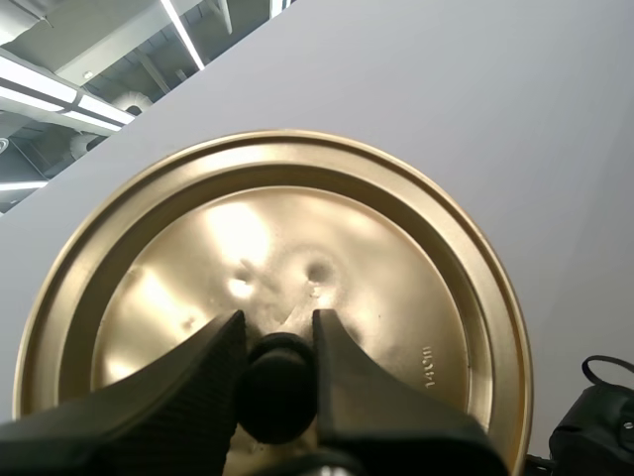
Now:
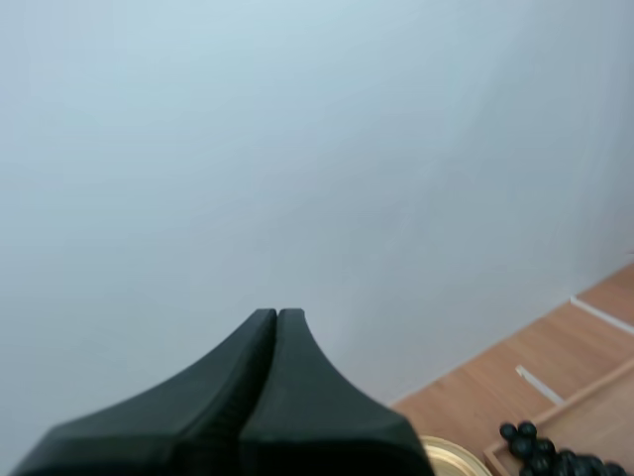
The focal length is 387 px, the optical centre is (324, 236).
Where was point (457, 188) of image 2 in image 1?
[583, 286]
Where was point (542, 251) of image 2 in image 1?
out of view
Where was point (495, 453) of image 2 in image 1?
out of view
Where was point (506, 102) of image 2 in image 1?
[617, 197]
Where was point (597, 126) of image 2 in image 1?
out of view
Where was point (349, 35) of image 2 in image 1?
[457, 186]
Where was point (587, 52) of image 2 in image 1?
out of view
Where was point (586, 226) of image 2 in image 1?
out of view
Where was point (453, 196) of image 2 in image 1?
[580, 294]
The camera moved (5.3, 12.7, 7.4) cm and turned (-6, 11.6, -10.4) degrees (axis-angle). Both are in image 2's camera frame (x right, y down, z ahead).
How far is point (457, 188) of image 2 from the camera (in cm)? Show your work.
Match in image 1: (583, 286)
Lens distortion: small
With the camera's turn undone = (583, 286) rotated by (6, -11.6, 10.4) degrees = (472, 276)
Disparity in y = 276 - 188 = 88 px
Pixels from centre = 276 - 236 = 40 px
Depth = (focal length * move down - pixels from centre * move ahead) / disparity = (387 * 12.7 - 40 * 7.4) / 88 = (4914.9 - 296) / 88 = 4618.9 / 88 = 52.5 cm
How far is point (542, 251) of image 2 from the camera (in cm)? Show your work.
Match in image 1: out of view, so can't triangulate
Depth by eye ~ 60.1 cm
